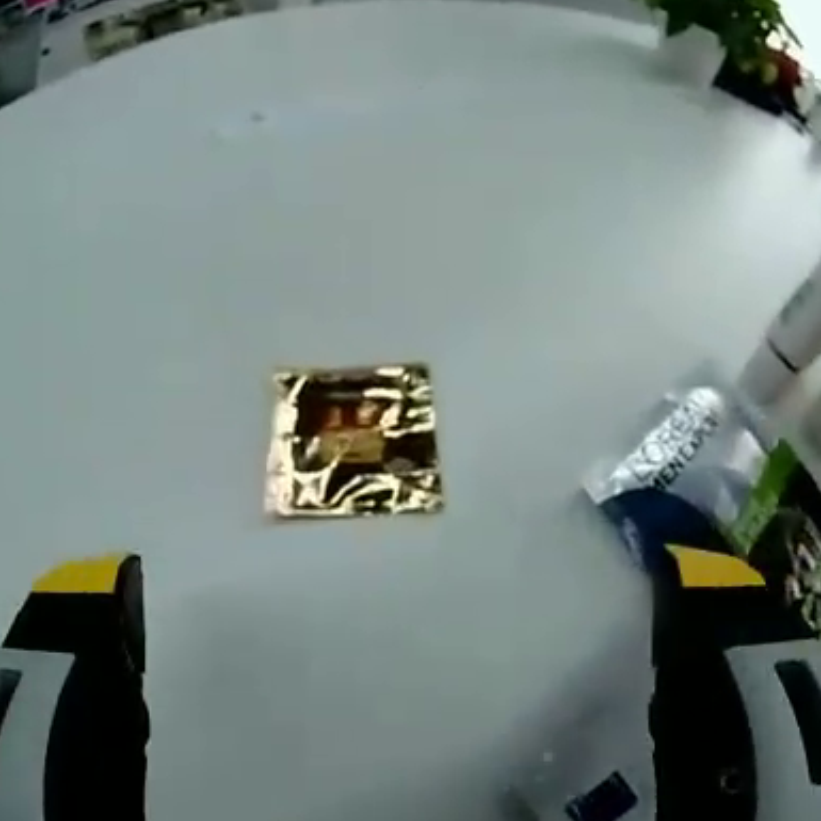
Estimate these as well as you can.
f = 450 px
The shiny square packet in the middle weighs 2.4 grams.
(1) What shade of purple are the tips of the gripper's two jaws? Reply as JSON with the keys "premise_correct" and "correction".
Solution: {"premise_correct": false, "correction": "The tips of the jaws are yellow, not purple."}
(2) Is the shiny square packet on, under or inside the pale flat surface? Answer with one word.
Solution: On
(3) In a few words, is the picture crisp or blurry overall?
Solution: Blurry and soft
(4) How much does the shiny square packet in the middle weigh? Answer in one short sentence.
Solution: The packet weighs 2.4 grams.
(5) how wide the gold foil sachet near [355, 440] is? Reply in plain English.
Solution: It measures about 2.5 in.
